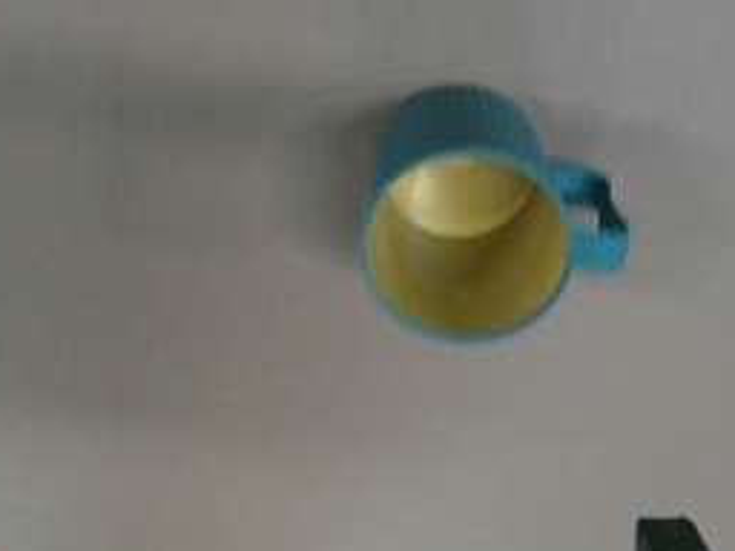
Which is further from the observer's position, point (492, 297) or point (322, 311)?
point (322, 311)

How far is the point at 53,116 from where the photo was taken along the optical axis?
517 millimetres

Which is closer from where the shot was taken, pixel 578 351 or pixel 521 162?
pixel 521 162

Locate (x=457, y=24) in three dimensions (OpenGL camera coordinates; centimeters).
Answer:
(4.0, 11.2, -48.5)

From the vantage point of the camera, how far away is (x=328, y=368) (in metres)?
0.566

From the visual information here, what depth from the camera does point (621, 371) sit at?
1.820 feet

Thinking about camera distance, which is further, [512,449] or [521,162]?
[512,449]

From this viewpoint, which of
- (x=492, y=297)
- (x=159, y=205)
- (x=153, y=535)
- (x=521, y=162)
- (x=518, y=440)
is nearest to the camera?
(x=521, y=162)

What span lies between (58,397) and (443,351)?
19.9 cm

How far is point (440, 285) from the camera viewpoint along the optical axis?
482 millimetres

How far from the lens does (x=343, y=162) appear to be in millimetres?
517

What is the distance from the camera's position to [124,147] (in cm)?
52.1

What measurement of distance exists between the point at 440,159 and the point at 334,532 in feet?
0.848

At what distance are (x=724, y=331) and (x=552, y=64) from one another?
0.159 metres

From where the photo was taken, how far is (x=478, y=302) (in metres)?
0.467

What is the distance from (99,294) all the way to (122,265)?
2.1 cm

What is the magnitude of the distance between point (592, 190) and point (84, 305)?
0.255 metres

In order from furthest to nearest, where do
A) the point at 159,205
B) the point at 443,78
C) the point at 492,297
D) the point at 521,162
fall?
1. the point at 159,205
2. the point at 443,78
3. the point at 492,297
4. the point at 521,162

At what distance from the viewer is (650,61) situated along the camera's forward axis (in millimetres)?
486

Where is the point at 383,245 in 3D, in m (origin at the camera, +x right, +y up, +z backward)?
(0.007, 0.014, -0.476)

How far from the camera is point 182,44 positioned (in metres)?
0.498

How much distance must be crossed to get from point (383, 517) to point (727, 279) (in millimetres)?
217

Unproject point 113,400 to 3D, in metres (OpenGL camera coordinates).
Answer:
(-0.130, -0.062, -0.582)
